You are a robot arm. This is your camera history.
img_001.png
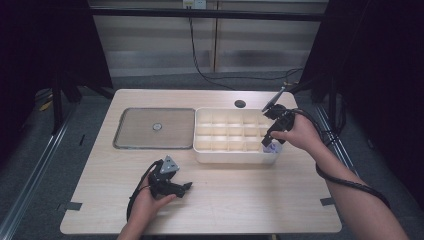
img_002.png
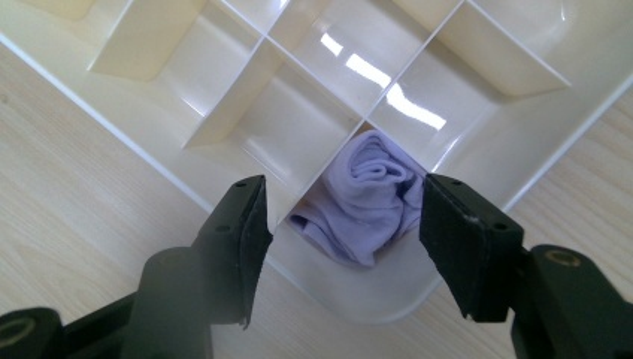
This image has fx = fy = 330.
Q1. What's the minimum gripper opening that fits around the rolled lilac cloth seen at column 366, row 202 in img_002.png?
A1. About 2.4 inches.

